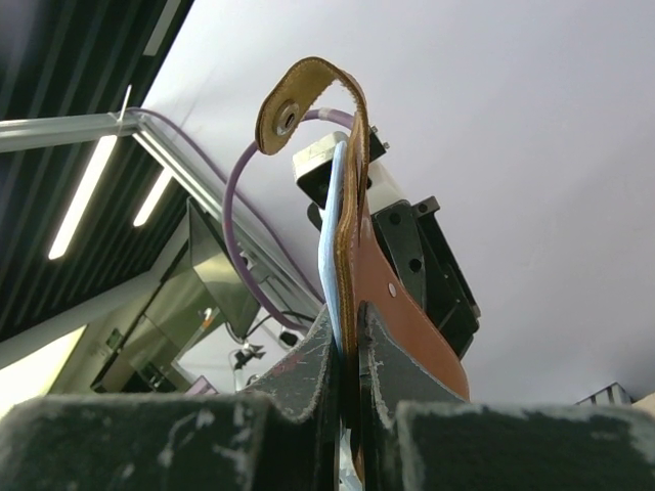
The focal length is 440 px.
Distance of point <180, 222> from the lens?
454.5 centimeters, roughly.
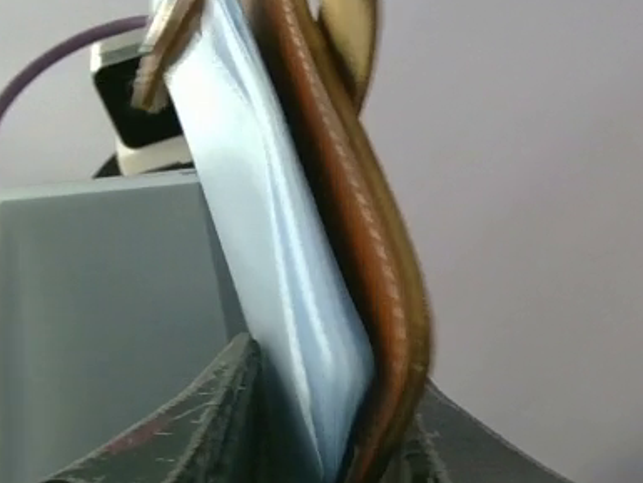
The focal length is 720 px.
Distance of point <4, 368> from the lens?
15.2 centimeters, roughly.
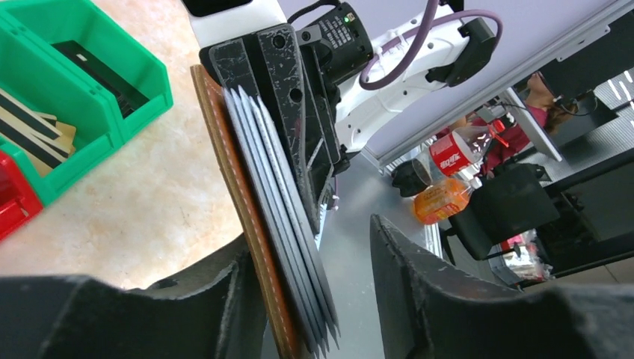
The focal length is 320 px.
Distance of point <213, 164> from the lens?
54.8 centimeters, roughly.
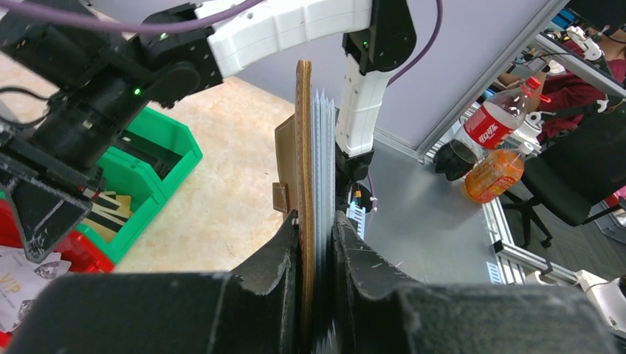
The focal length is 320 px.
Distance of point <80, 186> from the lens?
30.3 centimeters, roughly.
